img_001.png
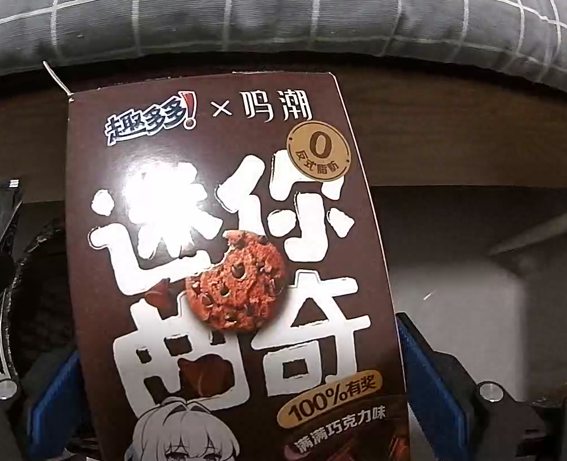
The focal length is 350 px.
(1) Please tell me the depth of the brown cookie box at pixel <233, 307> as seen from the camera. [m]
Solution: about 0.088 m
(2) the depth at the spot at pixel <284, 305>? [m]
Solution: about 0.091 m
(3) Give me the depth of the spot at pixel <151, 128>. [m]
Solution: about 0.093 m
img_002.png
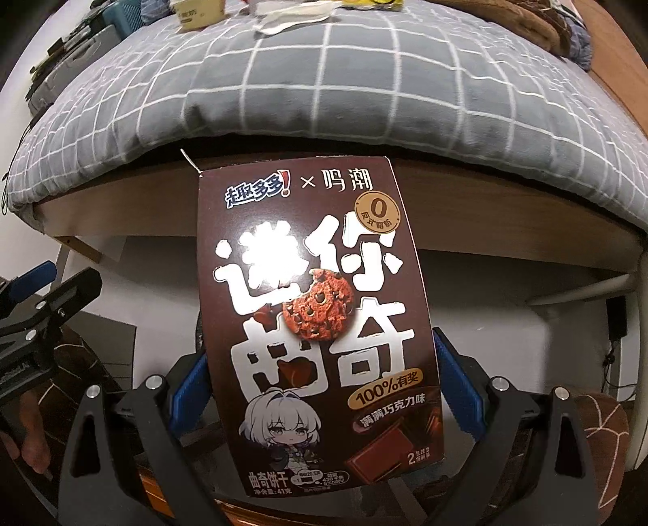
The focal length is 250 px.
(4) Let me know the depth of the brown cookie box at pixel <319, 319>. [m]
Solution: about 0.089 m
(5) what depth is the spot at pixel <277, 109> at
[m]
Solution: about 0.156 m
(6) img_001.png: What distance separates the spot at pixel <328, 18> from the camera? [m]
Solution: about 0.171 m
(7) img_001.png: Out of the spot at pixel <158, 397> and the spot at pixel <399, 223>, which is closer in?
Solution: the spot at pixel <158, 397>
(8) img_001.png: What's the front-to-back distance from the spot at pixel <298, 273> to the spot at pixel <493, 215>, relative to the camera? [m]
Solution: about 0.585 m
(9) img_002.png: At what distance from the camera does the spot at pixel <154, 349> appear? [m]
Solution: about 0.563 m
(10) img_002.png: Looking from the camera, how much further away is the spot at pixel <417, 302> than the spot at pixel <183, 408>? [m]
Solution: about 0.034 m
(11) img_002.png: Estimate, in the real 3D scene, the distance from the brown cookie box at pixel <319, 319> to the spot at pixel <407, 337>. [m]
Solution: about 0.035 m
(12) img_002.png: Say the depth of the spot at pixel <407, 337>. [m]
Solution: about 0.092 m
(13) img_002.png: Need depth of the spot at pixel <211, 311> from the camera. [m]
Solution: about 0.084 m
